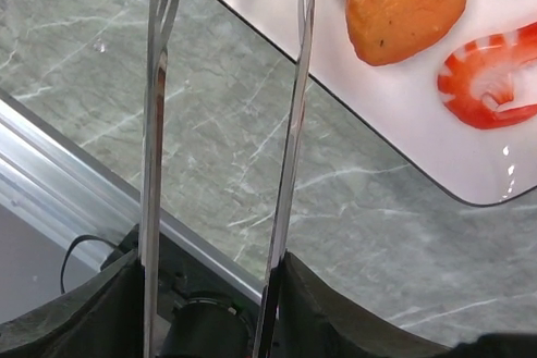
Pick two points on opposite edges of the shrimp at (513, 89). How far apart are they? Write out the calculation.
Physical size ~ 4.4 cm
Edge pixels: (496, 34), (523, 121)
Apparent size = sqrt((523 - 496)**2 + (121 - 34)**2) = 91 px
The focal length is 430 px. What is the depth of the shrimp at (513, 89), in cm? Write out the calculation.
Depth = focal length * physical size / apparent size = 430 * 4.4 / 91 = 20.8 cm
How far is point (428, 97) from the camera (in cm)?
21.4
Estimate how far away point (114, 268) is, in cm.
12.4
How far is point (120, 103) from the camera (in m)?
0.276
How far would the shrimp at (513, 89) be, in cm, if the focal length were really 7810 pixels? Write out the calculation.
Depth = focal length * physical size / apparent size = 7810 * 4.4 / 91 = 377.6 cm
